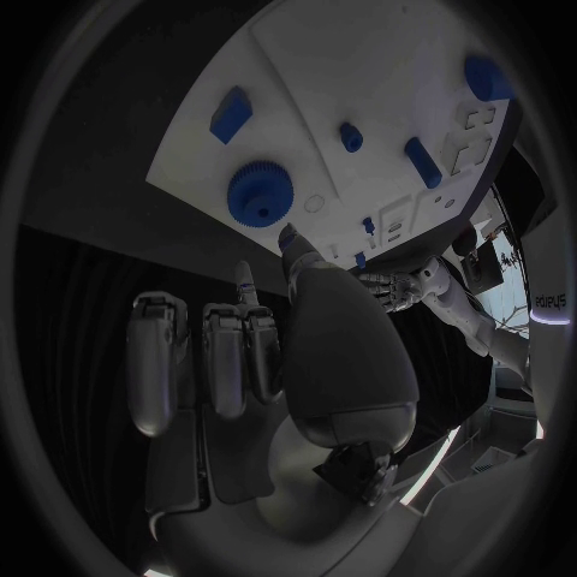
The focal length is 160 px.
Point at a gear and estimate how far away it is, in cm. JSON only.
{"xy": [259, 194], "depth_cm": 12.1}
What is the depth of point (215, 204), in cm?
14.3
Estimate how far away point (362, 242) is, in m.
0.274
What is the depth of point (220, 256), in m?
0.225
